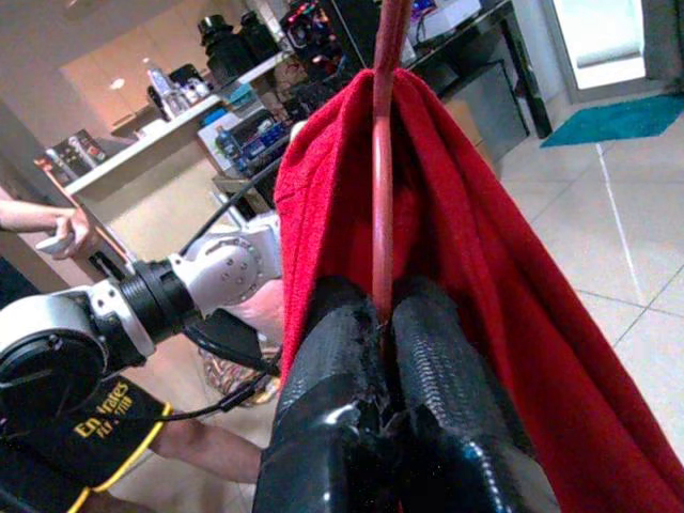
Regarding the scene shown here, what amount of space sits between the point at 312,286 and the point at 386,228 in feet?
0.06

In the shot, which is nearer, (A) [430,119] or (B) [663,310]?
(A) [430,119]

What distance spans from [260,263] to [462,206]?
10.42 inches

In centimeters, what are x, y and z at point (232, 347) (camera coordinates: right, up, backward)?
(-19.3, -18.1, -77.5)

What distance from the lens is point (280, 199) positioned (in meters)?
0.13

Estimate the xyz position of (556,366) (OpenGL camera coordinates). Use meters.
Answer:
(0.053, -0.029, -0.105)

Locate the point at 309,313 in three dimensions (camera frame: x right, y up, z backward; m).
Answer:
(-0.006, -0.012, -0.081)

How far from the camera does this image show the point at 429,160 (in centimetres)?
10.8

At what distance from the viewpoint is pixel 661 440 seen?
105 millimetres

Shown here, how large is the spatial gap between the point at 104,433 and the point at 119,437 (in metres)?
0.03

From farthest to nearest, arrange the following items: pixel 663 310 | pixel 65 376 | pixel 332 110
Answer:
pixel 663 310, pixel 65 376, pixel 332 110

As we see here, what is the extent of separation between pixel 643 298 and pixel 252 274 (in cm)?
102.5

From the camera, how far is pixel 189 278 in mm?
330

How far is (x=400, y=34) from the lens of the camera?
0.09 metres

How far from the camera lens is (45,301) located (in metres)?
0.28

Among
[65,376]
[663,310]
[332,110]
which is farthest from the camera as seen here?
[663,310]

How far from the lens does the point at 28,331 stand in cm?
26.3

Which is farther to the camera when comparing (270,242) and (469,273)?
(270,242)

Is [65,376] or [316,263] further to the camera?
[65,376]

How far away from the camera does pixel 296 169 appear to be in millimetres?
129

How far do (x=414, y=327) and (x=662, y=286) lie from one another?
1192 millimetres

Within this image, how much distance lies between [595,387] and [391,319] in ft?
0.20

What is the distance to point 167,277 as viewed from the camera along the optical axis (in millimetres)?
327
